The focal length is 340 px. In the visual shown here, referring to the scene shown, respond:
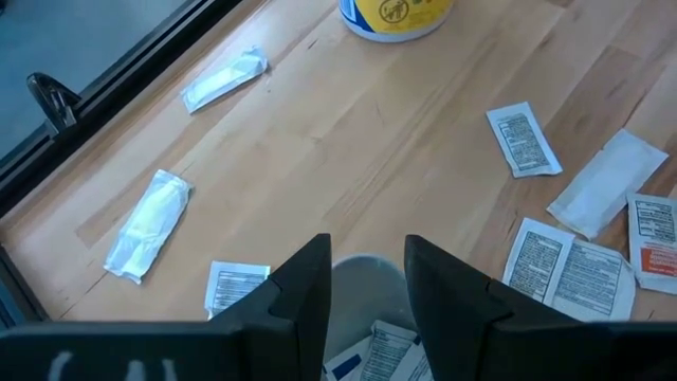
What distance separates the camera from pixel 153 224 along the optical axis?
0.902 ft

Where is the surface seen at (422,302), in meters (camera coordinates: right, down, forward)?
(0.021, 0.028, 0.088)

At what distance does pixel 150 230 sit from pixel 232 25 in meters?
0.219

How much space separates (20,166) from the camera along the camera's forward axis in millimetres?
301

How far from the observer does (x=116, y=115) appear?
0.327 m

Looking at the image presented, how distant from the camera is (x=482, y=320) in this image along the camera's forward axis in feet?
0.199

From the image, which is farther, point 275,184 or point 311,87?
point 311,87

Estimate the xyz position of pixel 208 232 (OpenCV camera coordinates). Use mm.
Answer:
(-104, 30, 269)

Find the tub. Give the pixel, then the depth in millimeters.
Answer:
[397,16], 281 millimeters

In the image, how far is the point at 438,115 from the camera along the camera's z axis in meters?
0.277

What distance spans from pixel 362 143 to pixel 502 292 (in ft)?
0.716

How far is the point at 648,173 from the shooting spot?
236 mm

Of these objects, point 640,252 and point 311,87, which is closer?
point 640,252

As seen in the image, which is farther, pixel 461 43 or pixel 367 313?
pixel 461 43

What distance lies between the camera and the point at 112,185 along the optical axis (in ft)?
0.978

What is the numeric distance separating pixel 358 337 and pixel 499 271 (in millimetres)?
103

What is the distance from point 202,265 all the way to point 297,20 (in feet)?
0.815

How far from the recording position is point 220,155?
294mm
